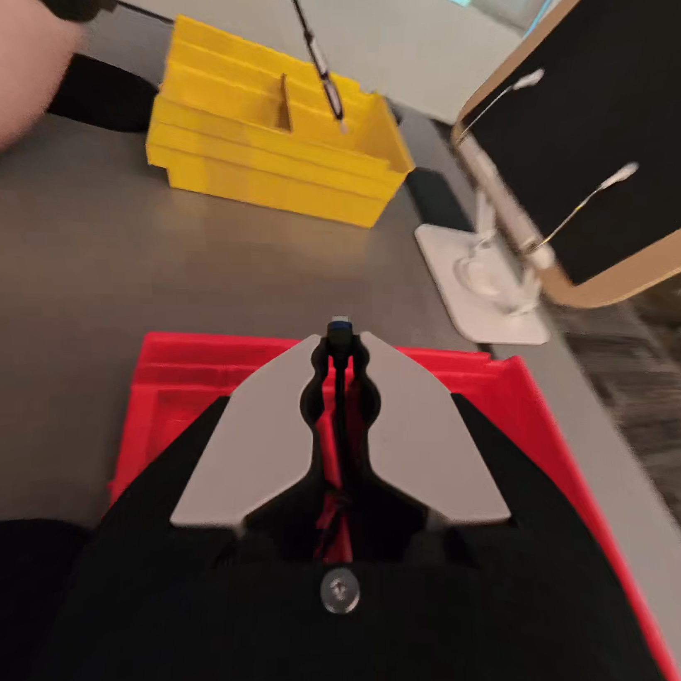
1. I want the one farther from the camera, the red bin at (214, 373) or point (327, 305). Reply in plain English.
Of the red bin at (214, 373) and point (327, 305), the one with the larger depth is point (327, 305).
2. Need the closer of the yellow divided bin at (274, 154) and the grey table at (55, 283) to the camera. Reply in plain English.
Weighing the yellow divided bin at (274, 154) against the grey table at (55, 283) for camera distance, the nearer is the grey table.
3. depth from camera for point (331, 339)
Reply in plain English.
The depth of point (331, 339) is 134 millimeters.
